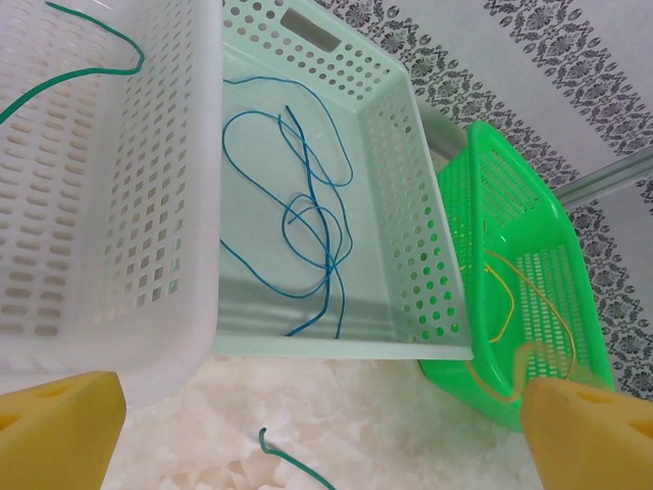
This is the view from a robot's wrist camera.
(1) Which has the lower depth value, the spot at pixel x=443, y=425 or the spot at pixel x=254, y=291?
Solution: The spot at pixel x=254, y=291
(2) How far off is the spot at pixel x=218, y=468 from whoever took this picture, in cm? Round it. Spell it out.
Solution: Twenty-five centimetres
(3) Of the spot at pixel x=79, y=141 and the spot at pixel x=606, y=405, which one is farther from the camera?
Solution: The spot at pixel x=79, y=141
